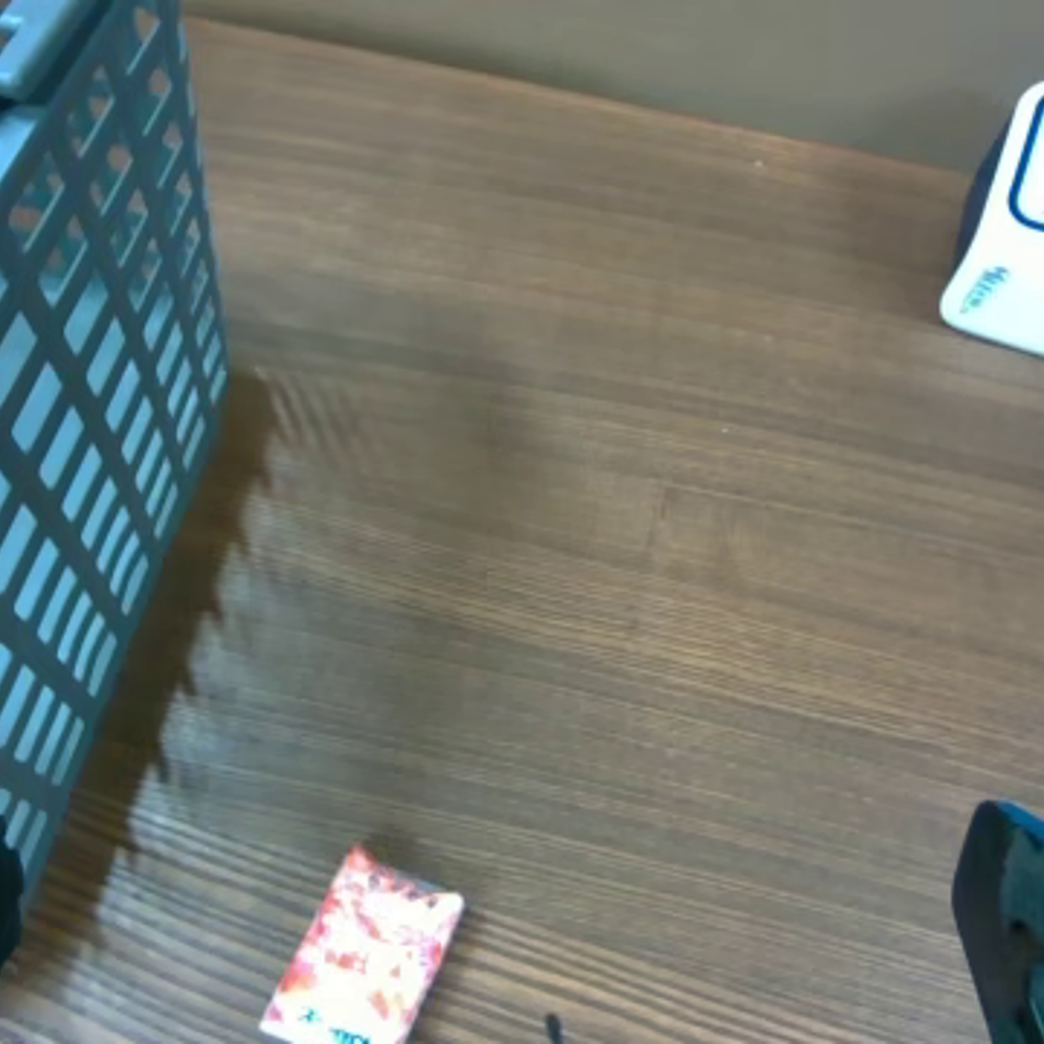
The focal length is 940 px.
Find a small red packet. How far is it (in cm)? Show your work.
Pixel: (366, 958)
Edges: (304, 936), (425, 993)
Size in the image = √((425 − 304)² + (993 − 936)²) = 134 px
True size ≈ 5.0 cm
Depth = focal length × true size / size in the image = 940 × 5.0 / 134 = 35.1 cm
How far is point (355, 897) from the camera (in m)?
0.359
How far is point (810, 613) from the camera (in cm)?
45.6
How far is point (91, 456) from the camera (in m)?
0.315
